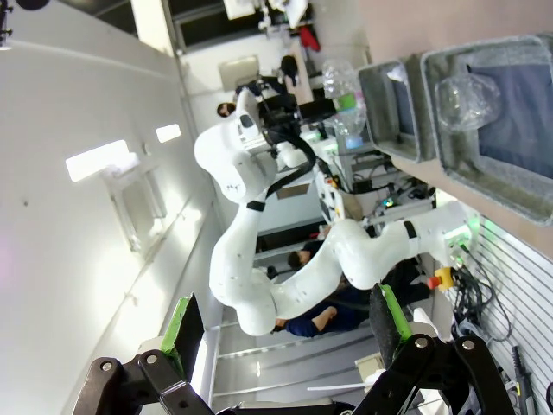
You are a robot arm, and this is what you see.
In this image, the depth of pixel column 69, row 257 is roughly 1.75m.
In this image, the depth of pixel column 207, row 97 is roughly 5.65m.
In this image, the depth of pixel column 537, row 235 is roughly 0.37m.
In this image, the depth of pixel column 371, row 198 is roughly 2.53m.
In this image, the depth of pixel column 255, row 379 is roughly 3.55m.
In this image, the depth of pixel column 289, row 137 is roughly 0.57m.
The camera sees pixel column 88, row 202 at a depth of 2.09m.
